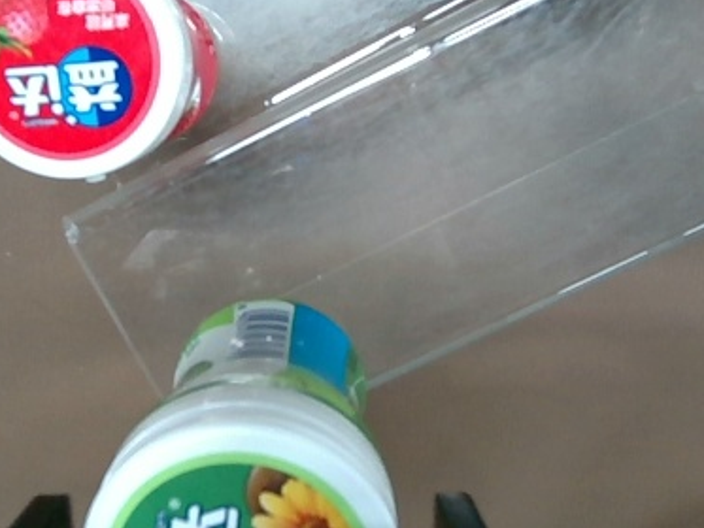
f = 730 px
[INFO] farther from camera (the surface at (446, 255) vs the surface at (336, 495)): surface at (446, 255)
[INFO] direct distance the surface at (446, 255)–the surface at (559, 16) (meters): 0.067
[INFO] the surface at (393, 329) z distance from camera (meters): 0.203
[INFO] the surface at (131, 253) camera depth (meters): 0.193
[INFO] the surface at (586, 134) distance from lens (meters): 0.192
